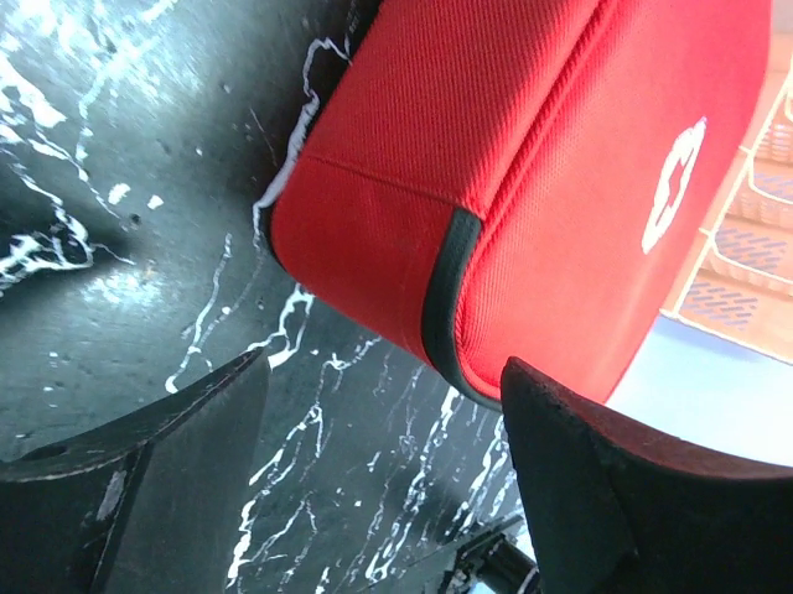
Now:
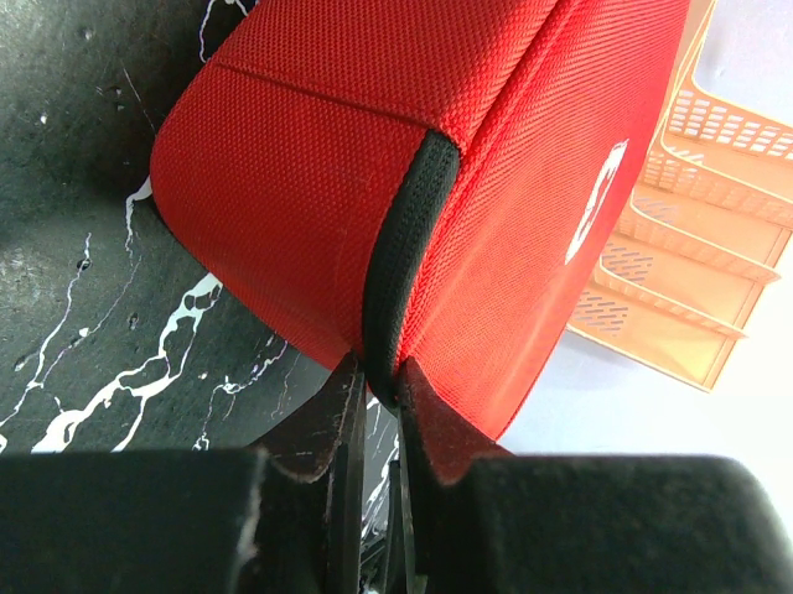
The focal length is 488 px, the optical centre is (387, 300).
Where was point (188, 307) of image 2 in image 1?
[302, 293]
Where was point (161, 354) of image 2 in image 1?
[282, 331]
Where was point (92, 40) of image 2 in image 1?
[229, 91]
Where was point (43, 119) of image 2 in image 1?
[199, 151]
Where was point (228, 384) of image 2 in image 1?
[336, 360]
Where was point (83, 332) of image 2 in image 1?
[225, 310]
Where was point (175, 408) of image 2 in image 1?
[293, 378]
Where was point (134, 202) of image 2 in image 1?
[259, 208]
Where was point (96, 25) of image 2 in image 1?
[231, 80]
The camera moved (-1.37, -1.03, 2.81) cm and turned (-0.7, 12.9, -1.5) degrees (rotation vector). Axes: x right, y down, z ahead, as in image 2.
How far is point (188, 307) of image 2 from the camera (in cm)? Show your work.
In image 1: (302, 293)
Lens distortion: small
Without the rotation = (302, 293) rotated by (0.7, -12.9, 1.5) degrees = (182, 282)
Shift in y = 282 - 307 = -25 px
Pixels from centre = 282 - 300 = -18 px
Depth = (focal length * move down - pixels from centre * move ahead) / shift = (488 * (-1.03) - (-18) * 2.81) / (-25) = (-502.64 - (-50.58)) / (-25) = -452.06 / (-25) = 18.1 cm
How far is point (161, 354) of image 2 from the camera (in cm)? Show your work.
In image 1: (282, 331)
Lens distortion: small
Without the rotation = (282, 331) rotated by (0.7, -12.9, 1.5) degrees = (158, 323)
Shift in y = 323 - 354 = -31 px
Pixels from centre = 323 - 300 = 23 px
Depth = (focal length * move down - pixels from centre * move ahead) / shift = (488 * (-1.03) - 23 * 2.81) / (-31) = (-502.64 - 64.63) / (-31) = -567.27 / (-31) = 18.3 cm
